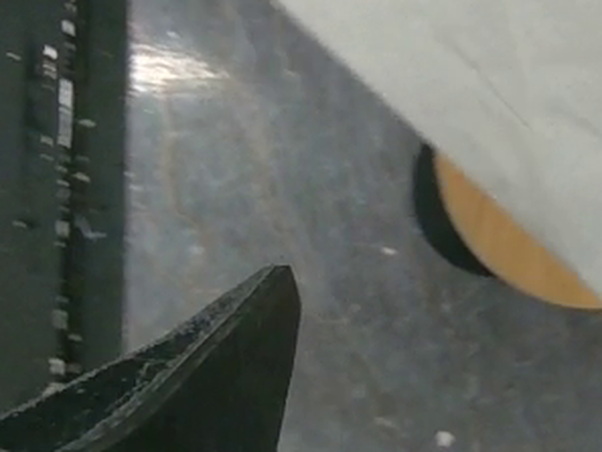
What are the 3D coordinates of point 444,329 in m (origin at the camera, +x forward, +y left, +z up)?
(0.448, -0.074, -0.053)

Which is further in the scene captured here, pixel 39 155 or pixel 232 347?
pixel 39 155

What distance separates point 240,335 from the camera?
4.66 inches

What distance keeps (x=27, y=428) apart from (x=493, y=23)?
0.249ft

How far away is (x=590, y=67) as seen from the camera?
0.369 feet

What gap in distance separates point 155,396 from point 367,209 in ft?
1.173

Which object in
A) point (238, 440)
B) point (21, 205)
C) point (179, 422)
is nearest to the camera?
point (179, 422)

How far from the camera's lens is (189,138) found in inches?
17.65

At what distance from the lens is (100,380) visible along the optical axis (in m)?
0.104

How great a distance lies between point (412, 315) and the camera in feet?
1.468

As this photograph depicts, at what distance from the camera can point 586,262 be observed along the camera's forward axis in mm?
121

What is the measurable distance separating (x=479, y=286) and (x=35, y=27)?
9.85 inches

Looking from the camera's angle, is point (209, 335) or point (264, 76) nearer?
point (209, 335)

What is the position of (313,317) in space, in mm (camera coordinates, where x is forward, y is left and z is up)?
(445, -8, -45)

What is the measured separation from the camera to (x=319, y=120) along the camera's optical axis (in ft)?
1.485

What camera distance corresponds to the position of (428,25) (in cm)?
12.6

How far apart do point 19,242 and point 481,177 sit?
0.345 m

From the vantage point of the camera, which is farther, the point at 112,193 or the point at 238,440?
the point at 112,193

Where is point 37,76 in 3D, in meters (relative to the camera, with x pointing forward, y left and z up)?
(0.445, 0.121, 0.072)

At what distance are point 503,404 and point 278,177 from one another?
0.537 ft

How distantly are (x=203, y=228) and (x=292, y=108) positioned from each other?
74mm

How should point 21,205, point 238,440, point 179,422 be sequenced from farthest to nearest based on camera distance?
point 21,205
point 238,440
point 179,422

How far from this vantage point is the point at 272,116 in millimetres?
451
